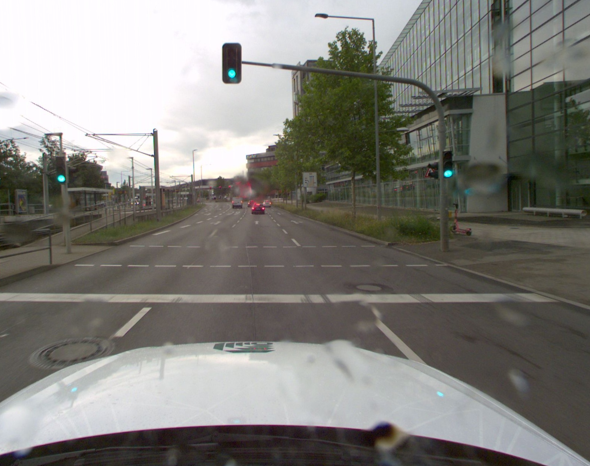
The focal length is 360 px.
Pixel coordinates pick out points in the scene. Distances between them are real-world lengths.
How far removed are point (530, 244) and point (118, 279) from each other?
1166 cm

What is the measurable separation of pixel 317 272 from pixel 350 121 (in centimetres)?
1443

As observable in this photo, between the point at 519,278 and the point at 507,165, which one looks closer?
the point at 519,278

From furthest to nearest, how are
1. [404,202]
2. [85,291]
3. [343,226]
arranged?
1. [404,202]
2. [343,226]
3. [85,291]

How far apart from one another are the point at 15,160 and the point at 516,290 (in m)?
62.3

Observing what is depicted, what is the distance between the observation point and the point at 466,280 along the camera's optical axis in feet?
26.3

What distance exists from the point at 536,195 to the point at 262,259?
2739 cm

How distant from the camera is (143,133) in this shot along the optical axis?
26.4 metres

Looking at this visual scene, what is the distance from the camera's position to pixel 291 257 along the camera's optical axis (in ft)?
35.3

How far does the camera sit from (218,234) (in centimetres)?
1805

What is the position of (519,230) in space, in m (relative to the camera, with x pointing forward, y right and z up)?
(15.92, 8.58, 0.15)

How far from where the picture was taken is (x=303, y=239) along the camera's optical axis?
15785 millimetres

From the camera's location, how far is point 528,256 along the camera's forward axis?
33.4 feet

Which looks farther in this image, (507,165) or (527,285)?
(507,165)

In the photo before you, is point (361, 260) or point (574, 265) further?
point (361, 260)

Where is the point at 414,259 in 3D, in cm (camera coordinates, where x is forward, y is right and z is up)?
(1076, 315, -67)

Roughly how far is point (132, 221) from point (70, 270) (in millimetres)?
14821

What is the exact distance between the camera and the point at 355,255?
11433 mm

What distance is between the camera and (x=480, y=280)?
790 centimetres

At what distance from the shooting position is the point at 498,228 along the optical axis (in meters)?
17.5

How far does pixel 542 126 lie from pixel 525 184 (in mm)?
4351

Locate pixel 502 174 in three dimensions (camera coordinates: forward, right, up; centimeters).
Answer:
(2703, 1375, 402)

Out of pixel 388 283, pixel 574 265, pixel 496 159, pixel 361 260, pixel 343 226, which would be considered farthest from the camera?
pixel 496 159
